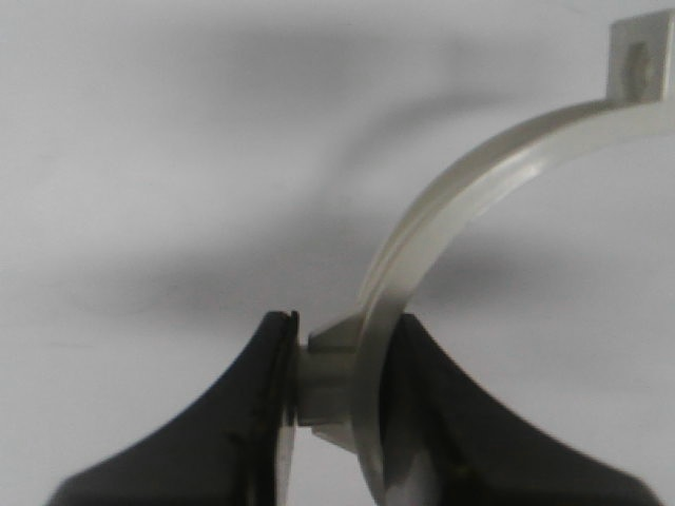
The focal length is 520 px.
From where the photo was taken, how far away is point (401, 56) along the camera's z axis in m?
0.169

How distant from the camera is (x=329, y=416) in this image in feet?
0.378

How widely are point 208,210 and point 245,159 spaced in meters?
0.021

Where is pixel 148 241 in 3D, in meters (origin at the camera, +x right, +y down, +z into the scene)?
(-0.064, 0.004, 0.174)

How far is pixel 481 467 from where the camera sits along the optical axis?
0.063 meters

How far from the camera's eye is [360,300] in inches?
4.92

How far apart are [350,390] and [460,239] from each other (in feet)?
0.305

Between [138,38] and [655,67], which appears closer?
[655,67]

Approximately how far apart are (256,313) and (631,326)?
0.474 feet

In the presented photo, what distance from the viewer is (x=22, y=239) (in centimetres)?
16.9

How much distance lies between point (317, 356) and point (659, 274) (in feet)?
0.501

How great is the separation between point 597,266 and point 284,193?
0.120 m

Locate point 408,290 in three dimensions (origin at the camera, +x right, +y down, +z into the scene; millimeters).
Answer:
(14, 12, 105)

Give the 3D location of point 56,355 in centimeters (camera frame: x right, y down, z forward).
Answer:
(-9.7, 4.3, 17.9)

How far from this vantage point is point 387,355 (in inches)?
4.32

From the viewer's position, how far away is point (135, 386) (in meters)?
0.185

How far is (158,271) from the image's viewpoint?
17.6 cm

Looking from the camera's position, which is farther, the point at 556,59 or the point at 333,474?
the point at 333,474

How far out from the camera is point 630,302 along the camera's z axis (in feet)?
0.657

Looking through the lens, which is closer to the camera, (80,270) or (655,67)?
(655,67)

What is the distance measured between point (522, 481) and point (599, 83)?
15.7 centimetres

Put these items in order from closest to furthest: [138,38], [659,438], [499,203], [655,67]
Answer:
[655,67] → [138,38] → [499,203] → [659,438]

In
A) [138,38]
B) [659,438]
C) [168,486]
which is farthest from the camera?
[659,438]
